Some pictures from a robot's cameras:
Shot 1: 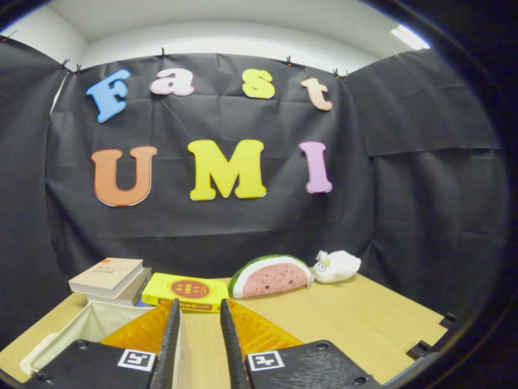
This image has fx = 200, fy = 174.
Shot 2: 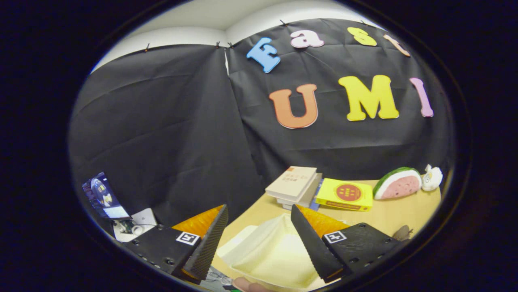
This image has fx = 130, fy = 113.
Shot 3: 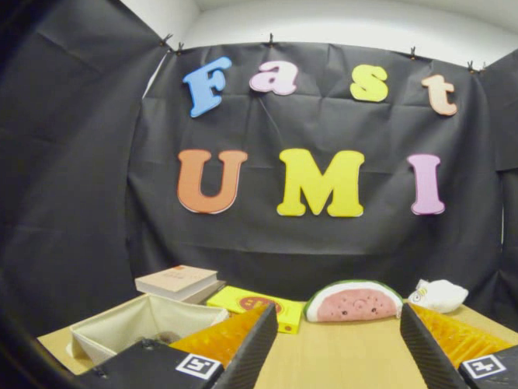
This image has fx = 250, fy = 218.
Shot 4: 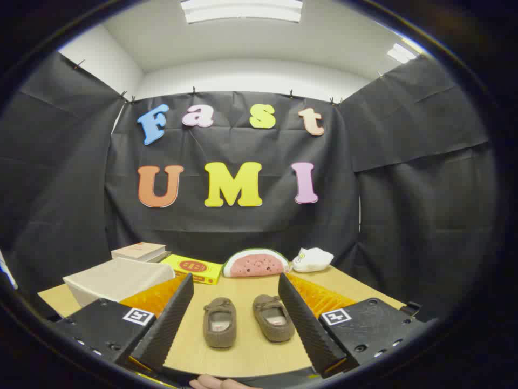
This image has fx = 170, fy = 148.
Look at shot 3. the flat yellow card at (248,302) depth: 70 centimeters
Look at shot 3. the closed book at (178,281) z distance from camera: 73 centimeters
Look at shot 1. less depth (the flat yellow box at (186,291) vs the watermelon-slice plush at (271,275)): The flat yellow box
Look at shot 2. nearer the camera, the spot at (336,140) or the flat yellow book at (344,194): The flat yellow book at (344,194)
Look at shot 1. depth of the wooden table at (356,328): 39 centimeters
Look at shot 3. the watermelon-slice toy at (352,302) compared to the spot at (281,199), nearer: The watermelon-slice toy at (352,302)
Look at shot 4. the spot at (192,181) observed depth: 105 centimeters
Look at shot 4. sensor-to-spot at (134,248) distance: 65 centimeters
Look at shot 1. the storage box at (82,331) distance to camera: 17 centimeters
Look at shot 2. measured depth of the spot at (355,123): 64 centimeters
